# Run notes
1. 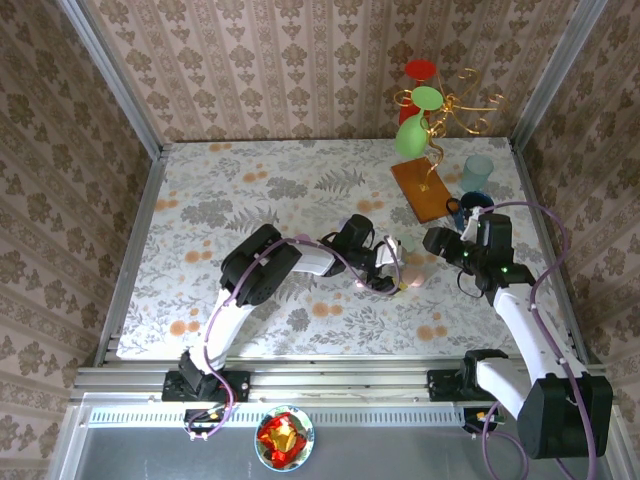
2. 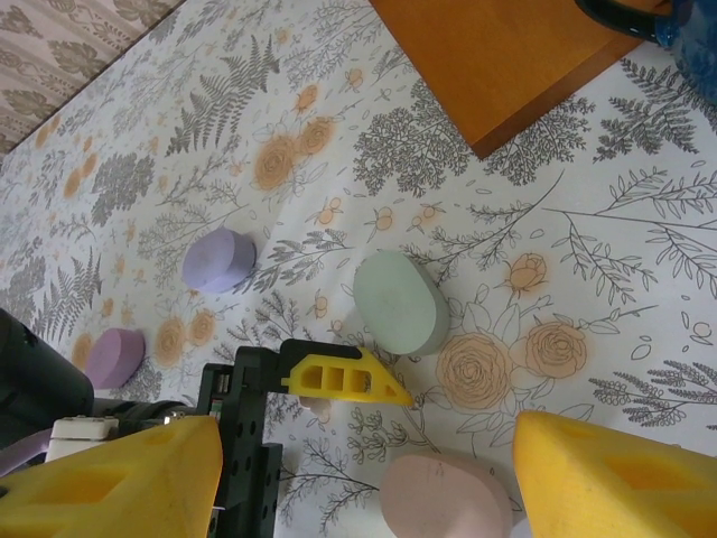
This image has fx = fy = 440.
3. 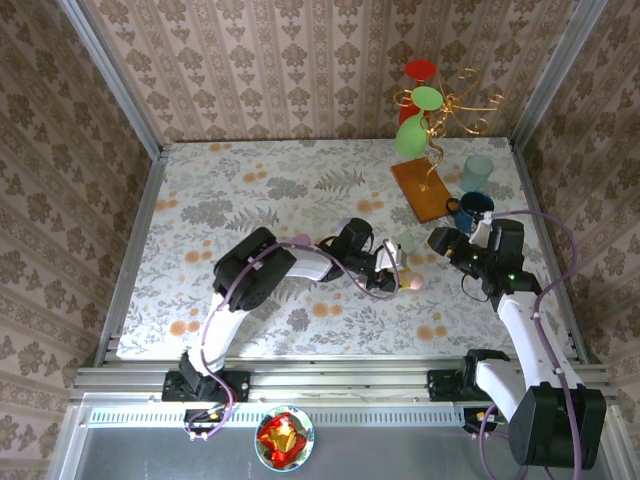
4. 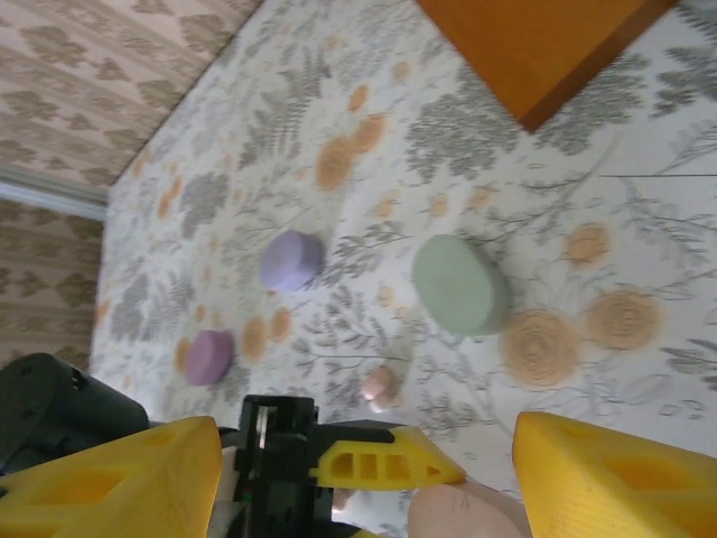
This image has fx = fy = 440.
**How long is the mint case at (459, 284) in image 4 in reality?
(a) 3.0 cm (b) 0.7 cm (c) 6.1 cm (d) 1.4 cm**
c

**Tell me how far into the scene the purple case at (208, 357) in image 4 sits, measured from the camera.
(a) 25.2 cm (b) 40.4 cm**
b

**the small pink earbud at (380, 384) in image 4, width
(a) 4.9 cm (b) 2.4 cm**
b

